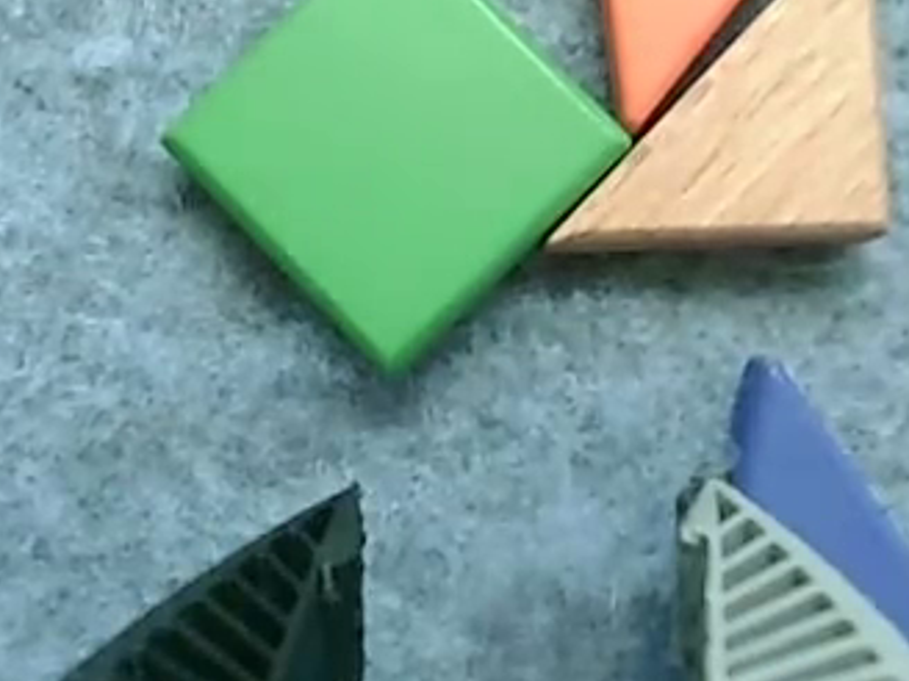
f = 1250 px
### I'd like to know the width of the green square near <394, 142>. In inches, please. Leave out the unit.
1.4

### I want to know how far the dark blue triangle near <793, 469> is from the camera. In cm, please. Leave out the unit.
12.4

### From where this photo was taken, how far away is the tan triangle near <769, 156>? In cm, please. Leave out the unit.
12.7

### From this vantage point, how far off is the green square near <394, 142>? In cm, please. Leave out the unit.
12.8

